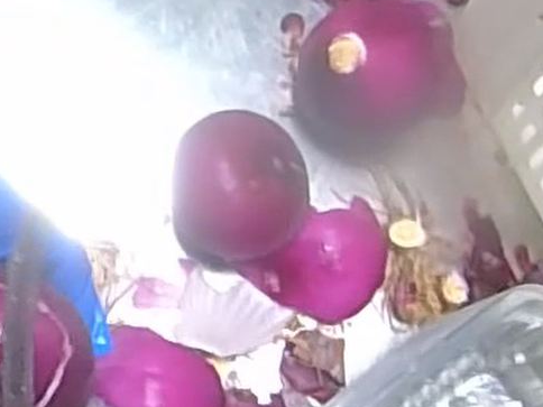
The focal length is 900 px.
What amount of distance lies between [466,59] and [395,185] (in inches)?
3.75

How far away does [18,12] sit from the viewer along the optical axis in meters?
0.53

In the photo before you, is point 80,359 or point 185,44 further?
point 185,44

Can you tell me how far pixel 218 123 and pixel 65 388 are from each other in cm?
18.2

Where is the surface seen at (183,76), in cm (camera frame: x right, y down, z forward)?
(-5.2, -7.5, 53.0)

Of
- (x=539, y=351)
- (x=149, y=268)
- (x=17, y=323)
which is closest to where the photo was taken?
(x=17, y=323)

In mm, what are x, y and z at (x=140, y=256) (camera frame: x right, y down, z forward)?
(-72, 29, 492)

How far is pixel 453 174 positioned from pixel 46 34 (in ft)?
0.83

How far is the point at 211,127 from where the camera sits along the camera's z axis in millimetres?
463

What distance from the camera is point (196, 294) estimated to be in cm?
48.7

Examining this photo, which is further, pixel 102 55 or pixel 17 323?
pixel 102 55

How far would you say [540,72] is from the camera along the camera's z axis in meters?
0.45

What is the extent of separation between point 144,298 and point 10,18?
0.19 m

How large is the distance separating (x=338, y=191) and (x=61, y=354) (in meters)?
0.23

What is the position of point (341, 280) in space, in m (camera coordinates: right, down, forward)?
(0.037, 0.042, 0.492)

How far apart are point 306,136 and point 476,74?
11.1 cm

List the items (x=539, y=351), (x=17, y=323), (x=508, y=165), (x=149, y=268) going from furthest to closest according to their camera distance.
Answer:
(x=508, y=165), (x=149, y=268), (x=539, y=351), (x=17, y=323)

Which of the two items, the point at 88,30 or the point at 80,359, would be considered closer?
the point at 80,359

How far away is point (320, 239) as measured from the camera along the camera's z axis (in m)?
0.48

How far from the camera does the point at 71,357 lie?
32.9cm

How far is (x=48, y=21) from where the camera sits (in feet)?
1.73

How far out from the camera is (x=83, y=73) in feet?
1.72

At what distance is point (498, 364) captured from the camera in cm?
41.6
